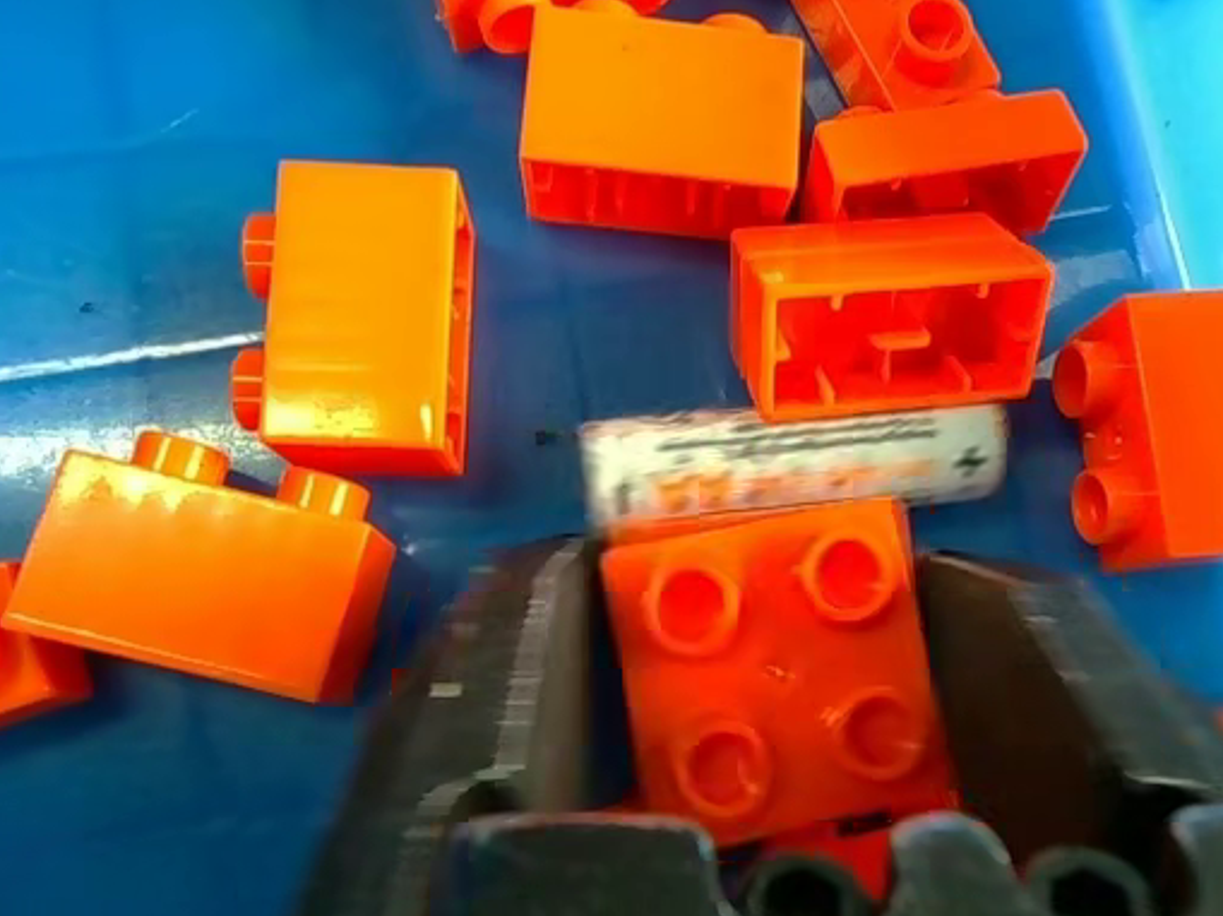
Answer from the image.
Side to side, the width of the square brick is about 3.2 centimetres.
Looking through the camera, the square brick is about 9.7 centimetres away.
